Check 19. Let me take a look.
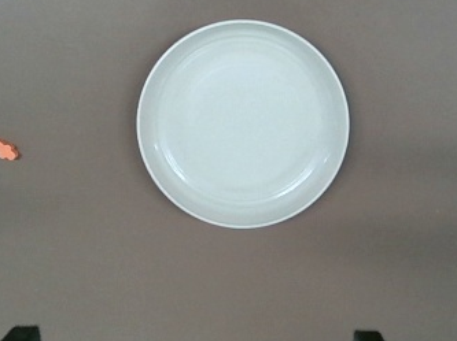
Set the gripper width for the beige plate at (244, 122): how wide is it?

199 mm.

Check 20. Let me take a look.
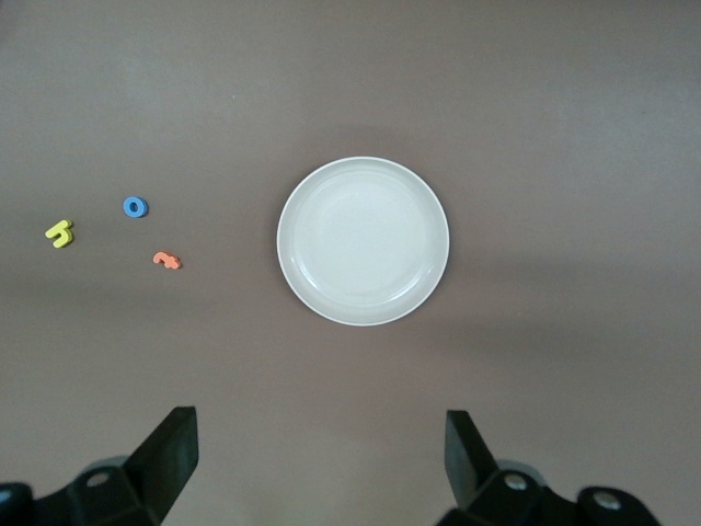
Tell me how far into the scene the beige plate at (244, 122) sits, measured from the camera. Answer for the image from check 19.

516 mm.

